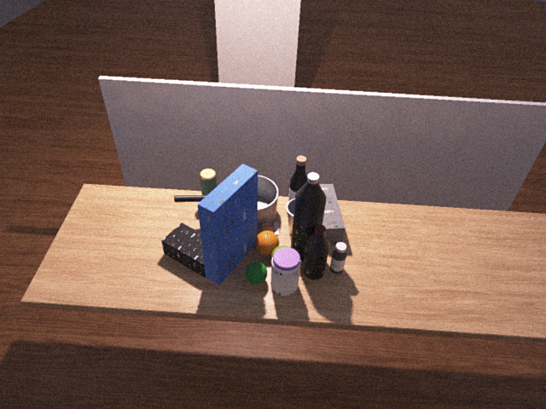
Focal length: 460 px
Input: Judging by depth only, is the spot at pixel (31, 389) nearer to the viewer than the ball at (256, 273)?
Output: No.
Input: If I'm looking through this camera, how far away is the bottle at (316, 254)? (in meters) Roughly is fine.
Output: 1.3
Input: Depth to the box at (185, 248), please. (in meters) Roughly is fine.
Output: 1.4
